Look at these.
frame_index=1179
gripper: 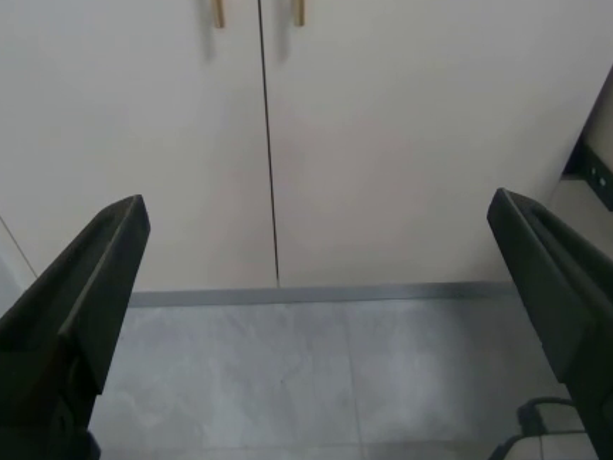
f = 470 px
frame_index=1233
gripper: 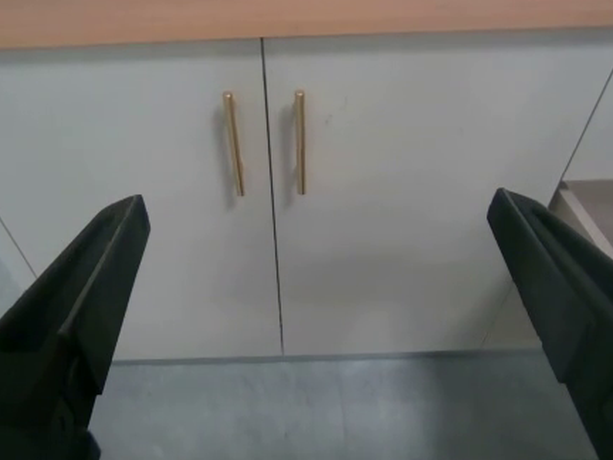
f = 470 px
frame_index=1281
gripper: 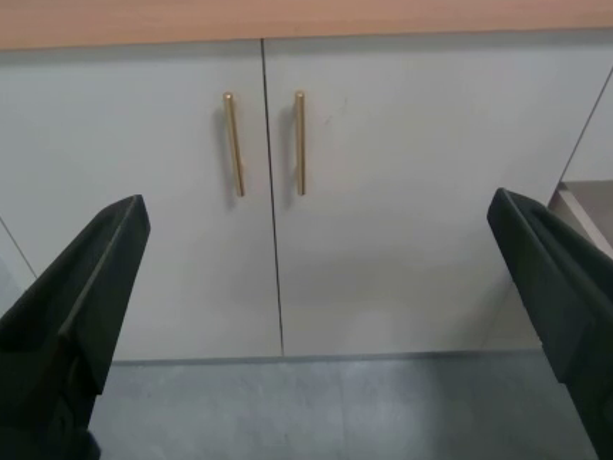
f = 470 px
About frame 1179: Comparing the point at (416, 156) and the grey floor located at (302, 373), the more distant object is the grey floor located at (302, 373).
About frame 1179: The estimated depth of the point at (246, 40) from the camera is 49.2 centimetres.
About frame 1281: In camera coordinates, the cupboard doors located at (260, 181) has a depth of 61.9 centimetres.
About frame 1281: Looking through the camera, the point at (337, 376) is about 100.7 centimetres away.
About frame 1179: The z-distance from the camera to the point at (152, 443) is 69.6 centimetres.
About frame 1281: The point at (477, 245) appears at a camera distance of 73.2 centimetres.
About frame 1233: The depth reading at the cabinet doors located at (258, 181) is 61.8 centimetres.
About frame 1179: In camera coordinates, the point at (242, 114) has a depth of 55.4 centimetres.
